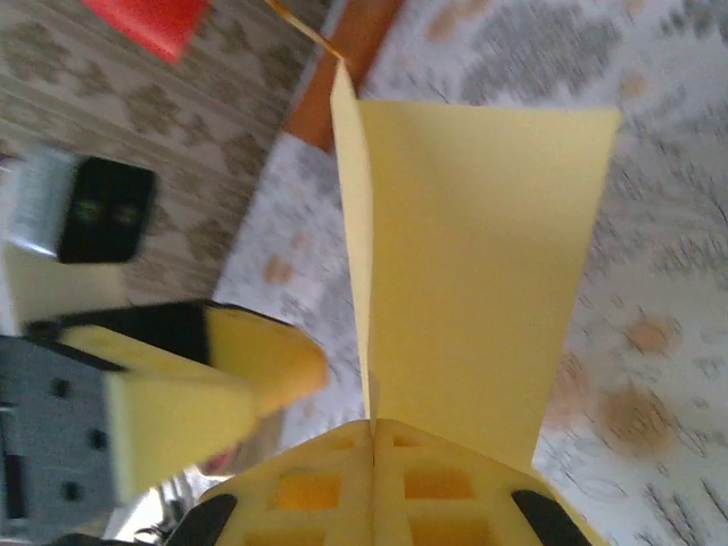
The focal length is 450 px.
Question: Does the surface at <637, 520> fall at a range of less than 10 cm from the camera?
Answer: no

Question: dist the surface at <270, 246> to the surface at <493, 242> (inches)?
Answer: Around 17.9 in.

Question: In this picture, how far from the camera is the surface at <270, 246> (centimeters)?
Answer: The camera is 53.7 cm from the surface at <270, 246>.

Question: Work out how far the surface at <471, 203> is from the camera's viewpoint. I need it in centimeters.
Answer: Maybe 10.7 cm.

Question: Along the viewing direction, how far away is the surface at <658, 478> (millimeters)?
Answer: Its depth is about 174 mm.

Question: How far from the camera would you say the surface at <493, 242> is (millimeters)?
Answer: Looks like 109 mm.

